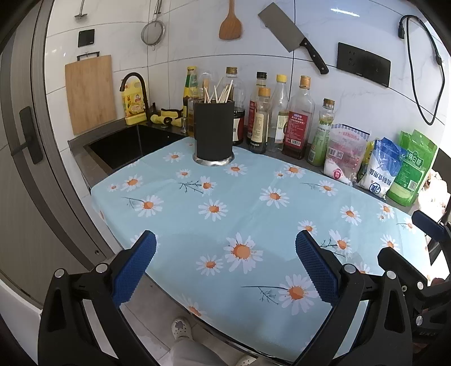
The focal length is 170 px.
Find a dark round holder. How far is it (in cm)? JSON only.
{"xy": [213, 120], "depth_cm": 39.3}
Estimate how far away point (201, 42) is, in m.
0.53
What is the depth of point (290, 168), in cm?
45.4
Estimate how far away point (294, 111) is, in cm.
44.6
